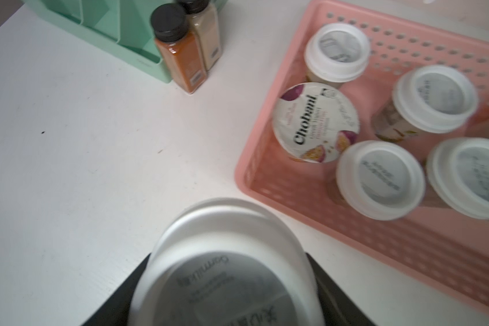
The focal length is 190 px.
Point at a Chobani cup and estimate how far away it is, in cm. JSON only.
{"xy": [315, 120], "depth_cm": 22.8}
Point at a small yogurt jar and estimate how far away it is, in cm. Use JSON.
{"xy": [377, 184], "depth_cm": 18.7}
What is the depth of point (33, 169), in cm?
28.9
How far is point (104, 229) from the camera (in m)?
0.259
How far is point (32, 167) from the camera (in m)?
0.290
